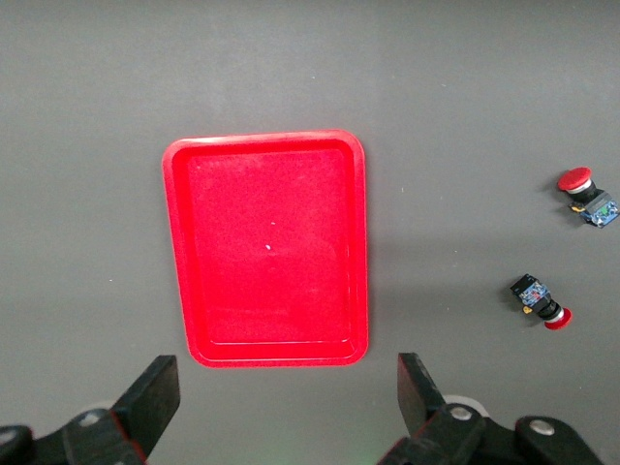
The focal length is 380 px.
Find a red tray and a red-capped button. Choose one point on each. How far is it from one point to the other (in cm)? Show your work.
Red tray: pixel (267, 207), depth ≈ 52.7 cm
Red-capped button: pixel (577, 176), depth ≈ 47.3 cm
Gap in the image plane ≈ 40.2 cm
Depth gap = 52.7 − 47.3 = 5.4 cm
Straight-line distance = √(gap in the image plane² + depth gap²) = √(40.2² + 5.4²) = 40.6 cm
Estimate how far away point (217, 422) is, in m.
0.61
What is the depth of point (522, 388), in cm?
57.4
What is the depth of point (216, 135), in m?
0.51
